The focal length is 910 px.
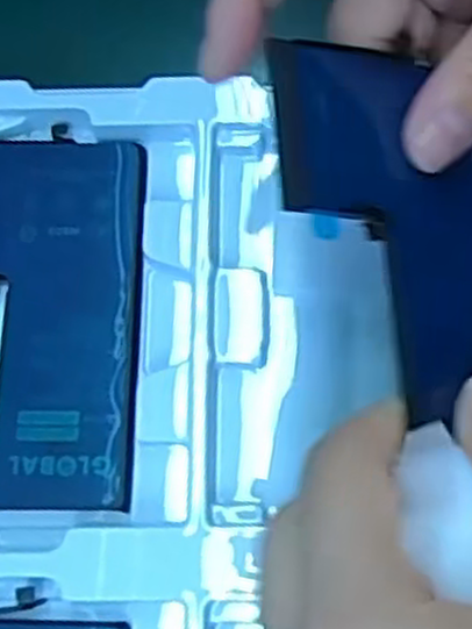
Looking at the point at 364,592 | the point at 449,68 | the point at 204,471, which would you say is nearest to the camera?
the point at 364,592

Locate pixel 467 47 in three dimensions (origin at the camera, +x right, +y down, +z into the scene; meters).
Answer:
(0.055, -0.064, 0.209)

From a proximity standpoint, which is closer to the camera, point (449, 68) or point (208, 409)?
point (449, 68)

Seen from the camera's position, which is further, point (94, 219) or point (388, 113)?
point (94, 219)

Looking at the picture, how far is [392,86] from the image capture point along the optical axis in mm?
225

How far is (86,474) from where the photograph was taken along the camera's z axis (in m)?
0.256

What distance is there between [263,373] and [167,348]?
29mm

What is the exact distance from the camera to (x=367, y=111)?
0.725 ft

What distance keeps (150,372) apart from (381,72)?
4.17 inches

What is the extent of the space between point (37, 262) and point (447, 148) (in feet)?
0.418

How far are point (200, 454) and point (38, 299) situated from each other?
0.217ft

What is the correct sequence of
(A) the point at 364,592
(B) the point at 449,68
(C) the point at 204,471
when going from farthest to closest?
1. (C) the point at 204,471
2. (B) the point at 449,68
3. (A) the point at 364,592

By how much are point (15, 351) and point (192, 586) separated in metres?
0.084

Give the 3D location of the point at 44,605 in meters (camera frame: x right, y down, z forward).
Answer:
(-0.051, 0.077, 0.251)

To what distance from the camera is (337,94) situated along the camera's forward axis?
0.218m

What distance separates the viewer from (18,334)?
0.884 ft

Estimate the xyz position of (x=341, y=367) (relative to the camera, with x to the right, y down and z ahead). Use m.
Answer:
(0.030, 0.015, 0.261)

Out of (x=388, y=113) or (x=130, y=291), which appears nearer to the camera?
(x=388, y=113)

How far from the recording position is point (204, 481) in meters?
0.254

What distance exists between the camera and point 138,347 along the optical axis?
264 millimetres

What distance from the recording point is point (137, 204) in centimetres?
27.4

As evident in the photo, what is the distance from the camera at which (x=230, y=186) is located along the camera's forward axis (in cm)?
27.3

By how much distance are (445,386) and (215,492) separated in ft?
0.250
